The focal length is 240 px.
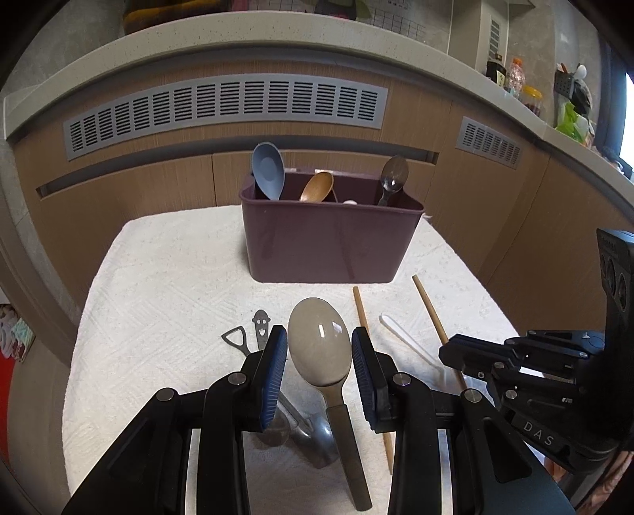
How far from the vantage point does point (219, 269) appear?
10.97 inches

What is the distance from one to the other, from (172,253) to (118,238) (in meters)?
0.124

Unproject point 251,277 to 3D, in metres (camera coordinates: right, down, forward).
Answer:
(-0.078, 0.011, 0.276)

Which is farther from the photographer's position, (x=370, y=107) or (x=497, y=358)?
(x=370, y=107)

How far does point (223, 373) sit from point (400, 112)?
46.5 centimetres

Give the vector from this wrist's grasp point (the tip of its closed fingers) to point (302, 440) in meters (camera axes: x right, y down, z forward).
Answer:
(-0.011, 0.098, 0.022)

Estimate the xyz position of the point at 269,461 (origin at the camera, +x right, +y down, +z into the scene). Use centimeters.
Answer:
(-3.6, 14.4, 13.5)

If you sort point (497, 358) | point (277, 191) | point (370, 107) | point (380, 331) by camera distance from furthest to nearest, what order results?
point (370, 107), point (277, 191), point (380, 331), point (497, 358)

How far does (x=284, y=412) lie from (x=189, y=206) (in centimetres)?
37.0

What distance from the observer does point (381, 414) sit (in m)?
0.067

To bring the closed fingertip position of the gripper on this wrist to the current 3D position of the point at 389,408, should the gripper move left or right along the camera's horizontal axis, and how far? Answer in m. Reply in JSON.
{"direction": "right", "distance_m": 0.024}

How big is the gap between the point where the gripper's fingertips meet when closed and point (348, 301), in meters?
0.139

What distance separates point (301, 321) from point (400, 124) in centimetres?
40.8

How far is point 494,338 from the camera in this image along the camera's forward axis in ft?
0.775

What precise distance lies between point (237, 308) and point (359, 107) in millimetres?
357

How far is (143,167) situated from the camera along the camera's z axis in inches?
12.13

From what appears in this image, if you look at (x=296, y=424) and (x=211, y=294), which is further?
(x=211, y=294)

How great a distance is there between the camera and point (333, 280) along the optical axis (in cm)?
27.9

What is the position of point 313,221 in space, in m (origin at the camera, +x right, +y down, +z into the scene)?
(-0.004, -0.043, 0.222)

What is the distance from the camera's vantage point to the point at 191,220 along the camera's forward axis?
13.81 inches

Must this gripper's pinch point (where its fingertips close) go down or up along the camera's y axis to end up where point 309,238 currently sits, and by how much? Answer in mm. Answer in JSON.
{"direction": "up", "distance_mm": 63}

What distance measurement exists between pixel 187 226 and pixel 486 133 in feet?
2.121

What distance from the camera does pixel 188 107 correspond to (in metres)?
0.270

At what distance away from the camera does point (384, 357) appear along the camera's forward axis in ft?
0.304

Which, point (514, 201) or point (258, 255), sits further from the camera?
point (514, 201)

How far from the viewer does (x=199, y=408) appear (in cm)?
6.7

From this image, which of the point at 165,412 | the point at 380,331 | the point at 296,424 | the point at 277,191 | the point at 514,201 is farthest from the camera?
the point at 514,201
